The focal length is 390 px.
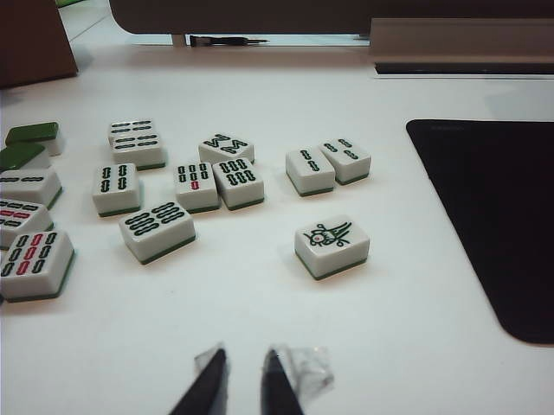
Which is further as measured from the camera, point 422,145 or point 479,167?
point 422,145

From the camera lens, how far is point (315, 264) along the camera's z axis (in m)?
0.26

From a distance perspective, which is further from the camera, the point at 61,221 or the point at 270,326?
the point at 61,221

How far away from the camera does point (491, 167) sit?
1.218ft

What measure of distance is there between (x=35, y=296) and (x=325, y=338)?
0.18m

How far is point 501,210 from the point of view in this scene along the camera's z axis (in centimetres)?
32.1

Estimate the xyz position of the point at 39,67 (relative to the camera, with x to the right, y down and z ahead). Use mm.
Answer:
(-336, -195, 541)

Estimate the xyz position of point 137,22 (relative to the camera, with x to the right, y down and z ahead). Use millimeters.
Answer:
(-246, -311, 661)

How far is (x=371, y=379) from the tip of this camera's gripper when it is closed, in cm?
13.9

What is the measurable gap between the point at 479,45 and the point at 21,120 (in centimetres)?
66.8

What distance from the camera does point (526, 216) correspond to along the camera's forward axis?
0.32m

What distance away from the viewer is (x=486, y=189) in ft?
1.13

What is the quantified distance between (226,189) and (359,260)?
11.8cm

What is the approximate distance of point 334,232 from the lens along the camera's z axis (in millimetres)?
271

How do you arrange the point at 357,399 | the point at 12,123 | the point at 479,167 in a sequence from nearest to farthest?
the point at 357,399
the point at 479,167
the point at 12,123

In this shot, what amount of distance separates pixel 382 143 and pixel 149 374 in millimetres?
311

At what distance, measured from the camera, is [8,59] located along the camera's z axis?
1.689 ft

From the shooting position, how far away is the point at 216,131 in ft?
1.43

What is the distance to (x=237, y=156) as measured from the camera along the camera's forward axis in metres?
0.35

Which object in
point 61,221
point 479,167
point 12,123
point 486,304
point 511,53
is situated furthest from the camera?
point 511,53

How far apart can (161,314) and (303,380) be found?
96 mm

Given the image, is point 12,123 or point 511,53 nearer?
point 12,123

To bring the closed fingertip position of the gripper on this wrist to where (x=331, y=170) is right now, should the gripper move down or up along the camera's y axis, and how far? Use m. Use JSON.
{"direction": "up", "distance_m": 0.070}

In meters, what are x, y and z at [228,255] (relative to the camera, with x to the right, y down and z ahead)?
(-0.040, 0.034, 0.283)

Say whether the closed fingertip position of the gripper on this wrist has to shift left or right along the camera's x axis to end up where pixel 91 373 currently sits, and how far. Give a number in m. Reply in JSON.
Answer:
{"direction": "left", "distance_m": 0.095}

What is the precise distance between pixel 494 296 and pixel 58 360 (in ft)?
0.86

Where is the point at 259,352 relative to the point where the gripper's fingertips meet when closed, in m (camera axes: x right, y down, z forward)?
(-0.005, 0.044, 0.128)
